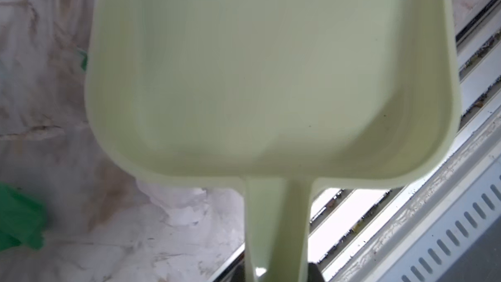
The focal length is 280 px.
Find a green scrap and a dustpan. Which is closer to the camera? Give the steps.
Green scrap: at (12, 215), depth ~ 20.5 cm
Dustpan: at (271, 78), depth ~ 11.3 cm
Comparison: 11.3 < 20.5
Closer to the camera: dustpan
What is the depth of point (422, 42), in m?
0.11
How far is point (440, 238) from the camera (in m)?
0.25
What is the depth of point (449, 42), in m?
0.10
